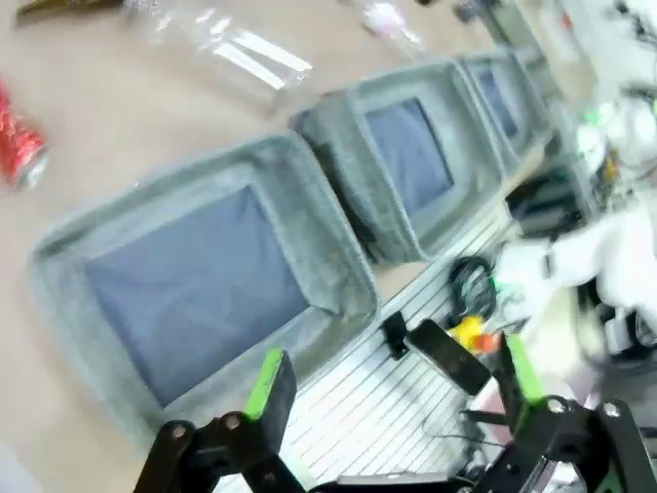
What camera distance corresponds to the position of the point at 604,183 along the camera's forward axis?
1.58 meters

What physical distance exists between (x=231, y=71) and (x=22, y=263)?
321 millimetres

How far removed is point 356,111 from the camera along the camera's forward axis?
0.36 m

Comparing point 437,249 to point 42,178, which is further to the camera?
point 437,249

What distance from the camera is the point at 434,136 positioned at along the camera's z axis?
0.59 meters

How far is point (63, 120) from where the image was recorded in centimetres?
29.8

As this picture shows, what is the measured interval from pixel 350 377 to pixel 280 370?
521 millimetres

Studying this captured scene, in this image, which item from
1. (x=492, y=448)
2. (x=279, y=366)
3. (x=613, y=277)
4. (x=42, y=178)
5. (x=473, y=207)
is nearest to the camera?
(x=279, y=366)

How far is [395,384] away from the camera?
67.5 centimetres

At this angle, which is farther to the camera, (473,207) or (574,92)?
(574,92)

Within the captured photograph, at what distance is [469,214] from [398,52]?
12.44 inches

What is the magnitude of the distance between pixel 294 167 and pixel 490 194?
0.33m

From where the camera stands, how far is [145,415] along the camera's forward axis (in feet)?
0.94

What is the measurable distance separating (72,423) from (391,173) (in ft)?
1.66

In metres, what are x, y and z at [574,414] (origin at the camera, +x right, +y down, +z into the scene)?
(0.073, 0.048, 0.087)

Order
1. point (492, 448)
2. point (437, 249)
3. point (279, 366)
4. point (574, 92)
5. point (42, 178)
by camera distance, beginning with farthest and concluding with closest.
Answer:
point (574, 92), point (492, 448), point (437, 249), point (42, 178), point (279, 366)

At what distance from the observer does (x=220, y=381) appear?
358 mm

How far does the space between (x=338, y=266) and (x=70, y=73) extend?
0.38 m

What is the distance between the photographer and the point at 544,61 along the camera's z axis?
1382mm

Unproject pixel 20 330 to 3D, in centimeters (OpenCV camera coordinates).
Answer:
(-28.9, 7.3, 25.7)

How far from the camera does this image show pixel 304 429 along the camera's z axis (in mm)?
558

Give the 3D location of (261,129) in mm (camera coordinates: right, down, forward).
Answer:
(-80, -146, 425)

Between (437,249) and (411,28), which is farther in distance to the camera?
(411,28)
